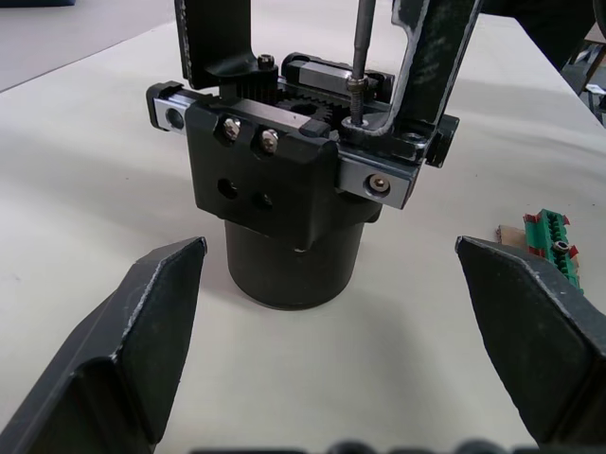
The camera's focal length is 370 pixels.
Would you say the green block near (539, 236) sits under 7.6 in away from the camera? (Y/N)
Y
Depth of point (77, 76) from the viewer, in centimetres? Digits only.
27.1
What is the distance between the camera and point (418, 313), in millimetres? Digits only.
130
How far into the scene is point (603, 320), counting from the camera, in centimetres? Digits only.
6.1
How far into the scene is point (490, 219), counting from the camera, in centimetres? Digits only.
17.6
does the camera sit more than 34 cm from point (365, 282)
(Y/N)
N
